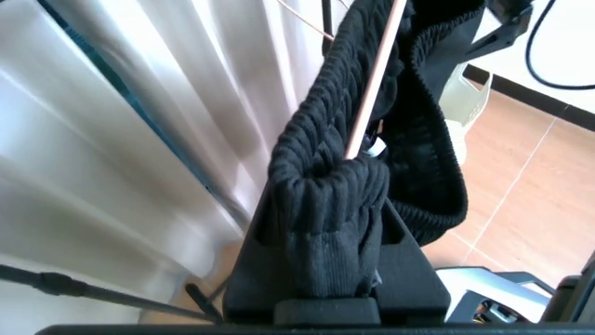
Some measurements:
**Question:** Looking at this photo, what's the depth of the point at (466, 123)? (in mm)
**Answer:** ~1156 mm.

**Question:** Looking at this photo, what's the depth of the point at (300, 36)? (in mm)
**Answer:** ~907 mm.

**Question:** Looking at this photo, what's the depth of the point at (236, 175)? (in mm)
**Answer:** ~1092 mm.

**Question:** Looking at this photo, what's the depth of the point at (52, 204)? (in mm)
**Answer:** ~649 mm.

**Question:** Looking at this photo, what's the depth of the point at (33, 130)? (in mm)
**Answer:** ~550 mm.

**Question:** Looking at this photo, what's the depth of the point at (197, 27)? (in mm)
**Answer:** ~666 mm.

